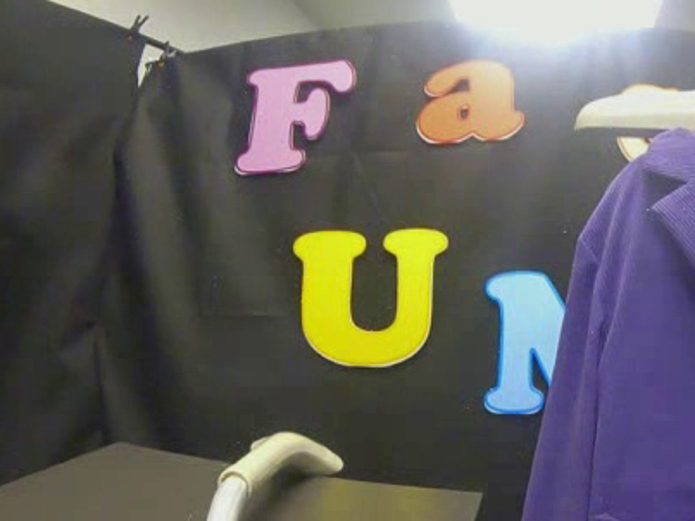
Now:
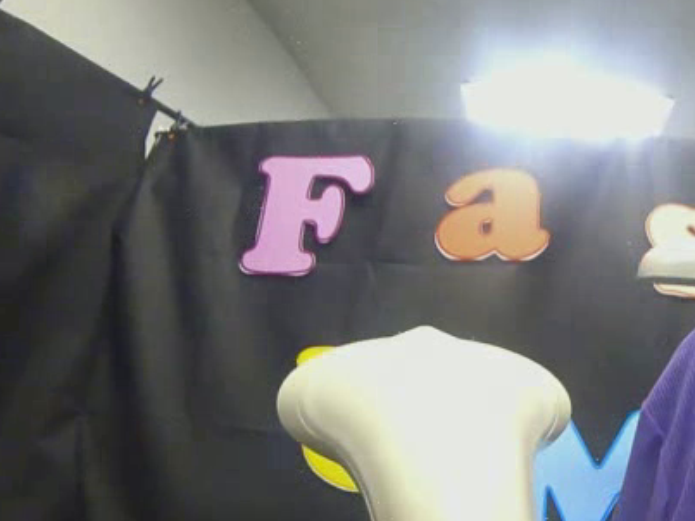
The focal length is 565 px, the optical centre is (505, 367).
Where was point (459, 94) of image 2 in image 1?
[444, 1]
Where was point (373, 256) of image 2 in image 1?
[359, 147]
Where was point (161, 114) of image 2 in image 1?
[150, 47]
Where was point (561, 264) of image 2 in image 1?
[538, 143]
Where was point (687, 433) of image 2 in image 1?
[617, 260]
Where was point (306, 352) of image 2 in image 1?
[301, 239]
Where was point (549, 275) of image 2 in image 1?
[526, 153]
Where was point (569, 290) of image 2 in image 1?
[548, 168]
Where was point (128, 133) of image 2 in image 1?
[120, 67]
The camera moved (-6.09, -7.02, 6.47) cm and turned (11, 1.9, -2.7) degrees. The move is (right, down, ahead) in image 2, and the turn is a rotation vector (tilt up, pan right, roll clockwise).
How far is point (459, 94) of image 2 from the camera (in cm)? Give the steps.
In image 1: (444, 1)
Lens distortion: too large to triangulate
Depth by eye ~ 264.1 cm
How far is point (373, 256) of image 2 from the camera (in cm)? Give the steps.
In image 1: (359, 147)
Lens distortion: too large to triangulate
Depth by eye ~ 105.6 cm
